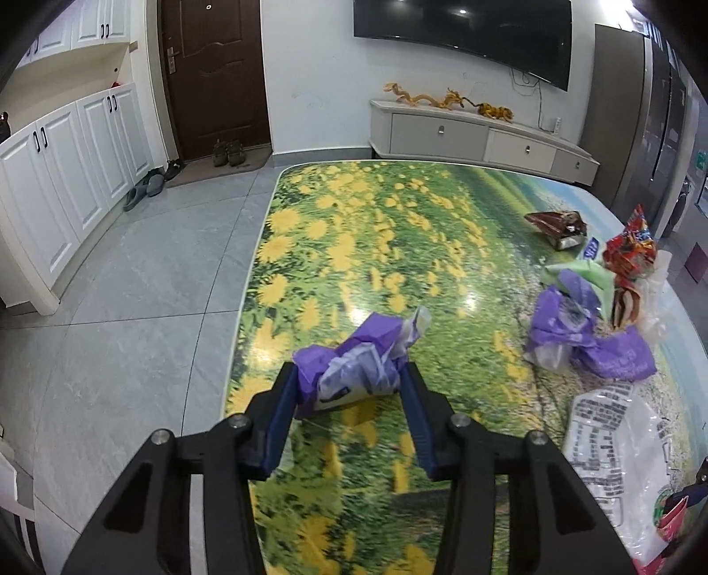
Operator: Range to the worktop at pixel (354, 229) in mm? Reply in plain English.
Robot: 233 millimeters, roughly.
Operator: is the camera less than 55 millimeters away from the crumpled purple wrapper at pixel (359, 363)
Robot: No.
Operator: Compute the depth of the brown wrapper at pixel (558, 223) in camera coordinates. (in mm) Reply in plain English.
Robot: Depth: 207 millimeters.
Operator: what depth is the grey tiled floor at pixel (133, 309) at
(in mm) Reply in plain English.
Robot: Maybe 781 millimeters.
Operator: Compute the norm of the vector from pixel (257, 348) to pixel (184, 347). (in mm) Reply in plain English.
Robot: I get 695 millimeters.
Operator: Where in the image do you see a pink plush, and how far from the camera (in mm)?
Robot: I can't spot any pink plush.
